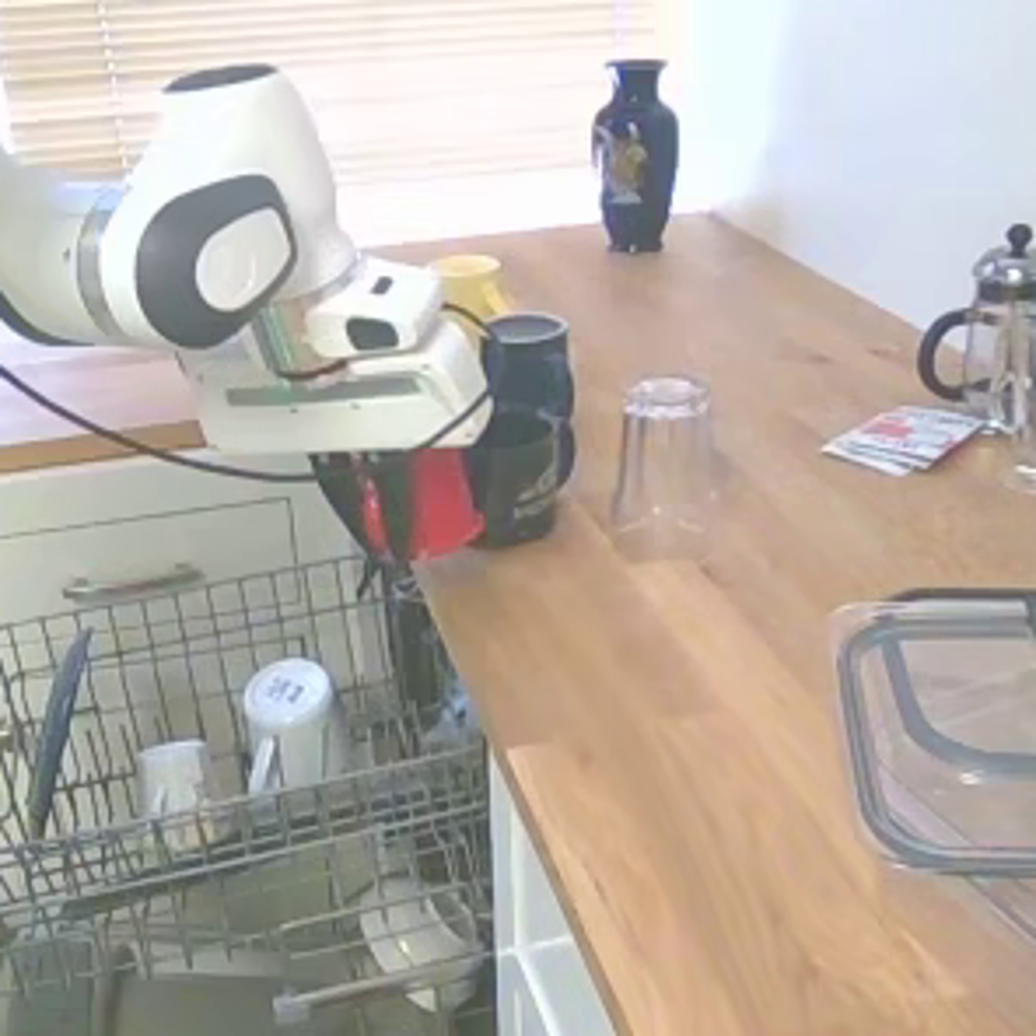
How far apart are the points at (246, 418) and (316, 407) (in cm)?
5.5
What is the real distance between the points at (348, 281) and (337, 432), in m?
0.11
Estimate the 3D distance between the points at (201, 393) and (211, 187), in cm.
20.6
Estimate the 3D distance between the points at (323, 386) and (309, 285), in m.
0.09
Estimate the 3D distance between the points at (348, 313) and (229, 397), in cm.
13.4
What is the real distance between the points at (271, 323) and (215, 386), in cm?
9.9
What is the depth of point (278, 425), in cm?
90.7
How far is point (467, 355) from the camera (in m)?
0.85
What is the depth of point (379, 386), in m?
0.86
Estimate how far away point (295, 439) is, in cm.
90.9
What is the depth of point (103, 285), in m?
0.74
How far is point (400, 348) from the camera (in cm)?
82.8
